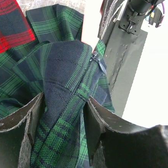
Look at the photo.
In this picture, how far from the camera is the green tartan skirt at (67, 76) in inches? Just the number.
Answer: 5.1
